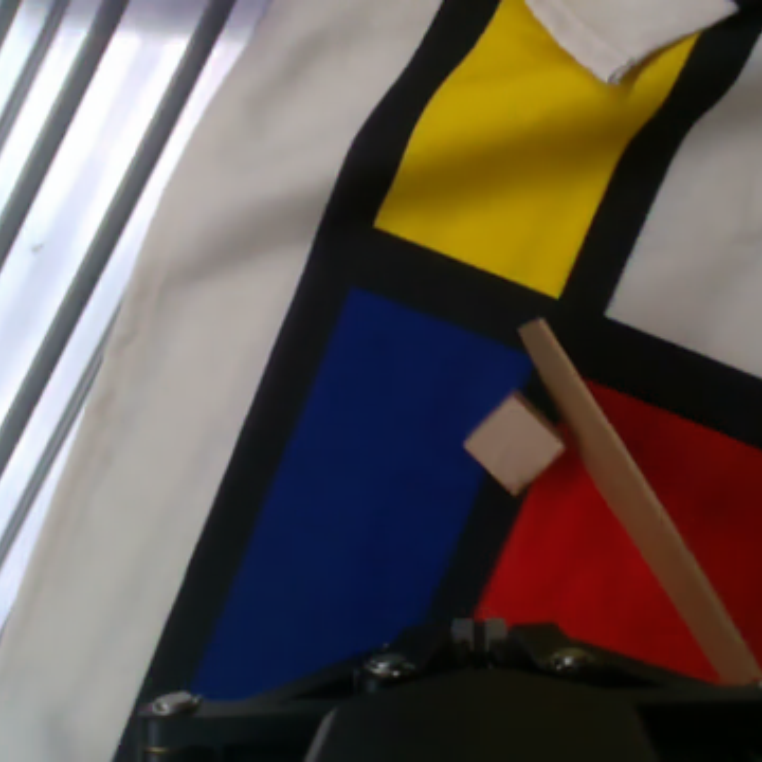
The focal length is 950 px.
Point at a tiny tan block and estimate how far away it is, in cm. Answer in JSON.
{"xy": [517, 443], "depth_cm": 37.2}
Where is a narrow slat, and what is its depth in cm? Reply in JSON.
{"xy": [636, 498], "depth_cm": 33.5}
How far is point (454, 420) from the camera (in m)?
0.40
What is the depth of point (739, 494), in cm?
39.7
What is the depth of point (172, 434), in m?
0.41
